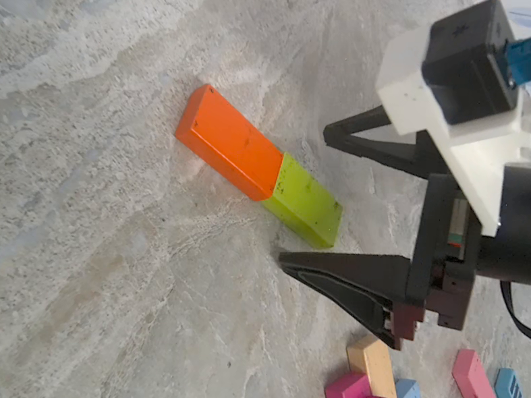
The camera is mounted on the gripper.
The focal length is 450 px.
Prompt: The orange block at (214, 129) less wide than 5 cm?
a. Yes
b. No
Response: a

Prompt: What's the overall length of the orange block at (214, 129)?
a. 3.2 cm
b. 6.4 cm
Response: b

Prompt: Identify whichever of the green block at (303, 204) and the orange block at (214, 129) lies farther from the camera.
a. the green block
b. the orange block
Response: a

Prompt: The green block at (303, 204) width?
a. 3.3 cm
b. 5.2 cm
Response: a

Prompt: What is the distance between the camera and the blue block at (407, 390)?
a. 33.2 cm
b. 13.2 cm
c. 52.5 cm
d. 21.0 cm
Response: a

